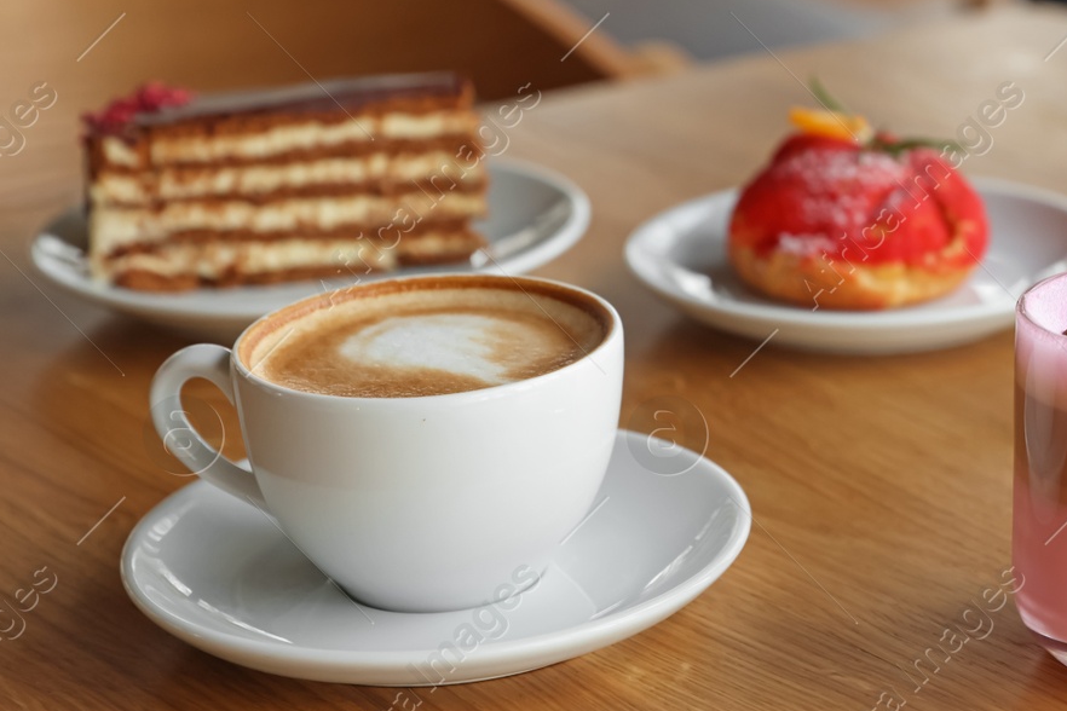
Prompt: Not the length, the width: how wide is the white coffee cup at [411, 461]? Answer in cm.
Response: 10.7 centimetres

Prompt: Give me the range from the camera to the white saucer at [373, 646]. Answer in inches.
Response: 29.1 inches

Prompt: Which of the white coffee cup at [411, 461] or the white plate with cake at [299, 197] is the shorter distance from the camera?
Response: the white coffee cup

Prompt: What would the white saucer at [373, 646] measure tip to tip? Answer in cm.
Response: 15.2 centimetres

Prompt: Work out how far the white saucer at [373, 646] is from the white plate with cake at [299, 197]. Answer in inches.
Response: 11.5 inches

